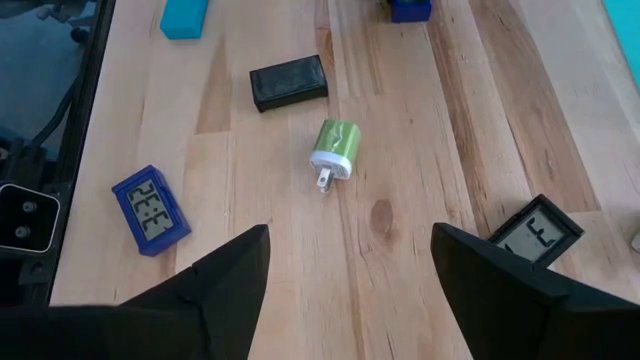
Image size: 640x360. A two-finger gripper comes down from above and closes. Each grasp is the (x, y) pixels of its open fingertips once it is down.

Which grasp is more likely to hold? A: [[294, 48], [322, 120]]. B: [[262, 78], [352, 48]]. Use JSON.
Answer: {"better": "A", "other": "finger_hits_object"}

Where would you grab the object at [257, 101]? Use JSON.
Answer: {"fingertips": [[285, 57], [295, 118]]}

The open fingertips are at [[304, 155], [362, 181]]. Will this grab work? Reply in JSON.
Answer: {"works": true}

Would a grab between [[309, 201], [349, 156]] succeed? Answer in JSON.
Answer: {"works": false, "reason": "finger_hits_object"}

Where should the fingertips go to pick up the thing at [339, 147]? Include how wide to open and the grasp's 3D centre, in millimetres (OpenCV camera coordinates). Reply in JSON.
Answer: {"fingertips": [[302, 154], [368, 170]], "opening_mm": 53, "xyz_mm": [7, -14, 249]}

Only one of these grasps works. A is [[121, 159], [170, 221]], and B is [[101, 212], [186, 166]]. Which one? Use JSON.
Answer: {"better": "B", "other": "finger_hits_object"}

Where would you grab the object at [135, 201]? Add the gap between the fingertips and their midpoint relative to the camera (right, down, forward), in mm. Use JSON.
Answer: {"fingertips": [[122, 232], [187, 191]], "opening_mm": 58, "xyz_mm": [-134, 25, 252]}

